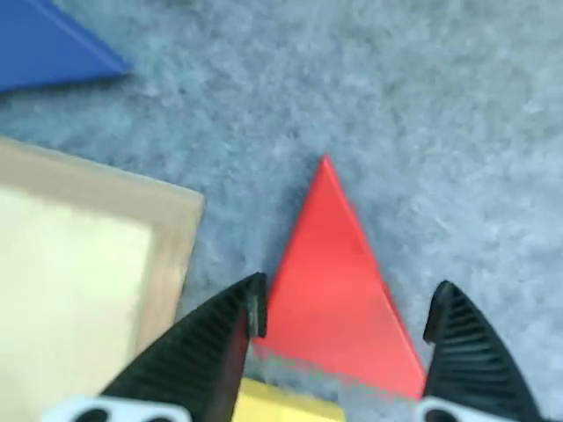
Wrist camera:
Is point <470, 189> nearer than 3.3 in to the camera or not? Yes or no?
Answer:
No
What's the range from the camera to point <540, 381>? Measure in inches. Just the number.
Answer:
5.7
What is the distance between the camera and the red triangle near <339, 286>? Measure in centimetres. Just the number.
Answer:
11.9
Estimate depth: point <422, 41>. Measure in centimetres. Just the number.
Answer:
10.5
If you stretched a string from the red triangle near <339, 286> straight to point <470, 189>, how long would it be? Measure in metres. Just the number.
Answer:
0.049
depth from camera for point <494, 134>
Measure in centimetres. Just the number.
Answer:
11.3
